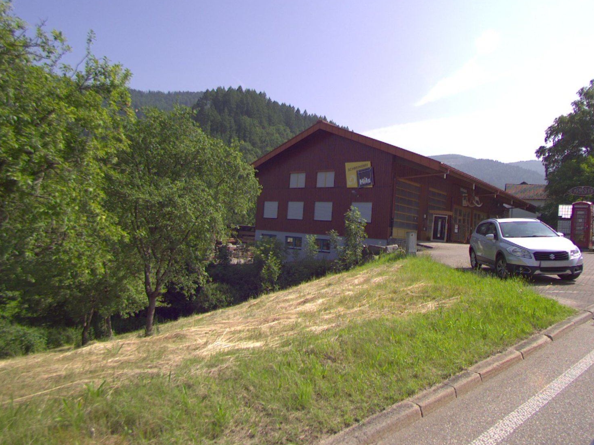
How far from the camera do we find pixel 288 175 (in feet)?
119

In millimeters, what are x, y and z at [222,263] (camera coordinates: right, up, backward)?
(-5460, -2909, -29862)

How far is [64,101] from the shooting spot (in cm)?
671

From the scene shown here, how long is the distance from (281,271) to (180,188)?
1659 cm

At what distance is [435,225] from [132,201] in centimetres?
2867

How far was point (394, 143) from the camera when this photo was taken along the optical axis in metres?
28.5

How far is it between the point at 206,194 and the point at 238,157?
2.74m

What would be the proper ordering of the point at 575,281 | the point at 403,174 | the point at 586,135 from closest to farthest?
the point at 575,281 → the point at 403,174 → the point at 586,135

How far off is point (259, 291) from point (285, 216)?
10.9 metres

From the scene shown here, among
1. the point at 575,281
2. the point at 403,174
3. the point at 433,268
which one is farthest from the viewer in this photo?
the point at 403,174

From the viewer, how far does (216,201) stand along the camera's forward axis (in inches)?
477

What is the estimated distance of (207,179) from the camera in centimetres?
1203

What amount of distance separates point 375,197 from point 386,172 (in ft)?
6.50

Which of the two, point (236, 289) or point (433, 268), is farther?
point (236, 289)

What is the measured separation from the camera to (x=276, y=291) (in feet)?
86.5

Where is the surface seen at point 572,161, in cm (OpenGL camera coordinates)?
(3204, 685, -4608)

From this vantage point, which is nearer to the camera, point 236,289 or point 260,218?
point 236,289

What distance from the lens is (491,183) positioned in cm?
3396

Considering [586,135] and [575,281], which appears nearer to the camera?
[575,281]

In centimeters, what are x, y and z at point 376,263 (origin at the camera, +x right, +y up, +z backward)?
(332, -166, -1693)

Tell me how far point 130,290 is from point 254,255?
12503 millimetres

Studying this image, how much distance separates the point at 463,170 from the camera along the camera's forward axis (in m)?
28.8

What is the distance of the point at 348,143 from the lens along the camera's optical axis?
32026 millimetres
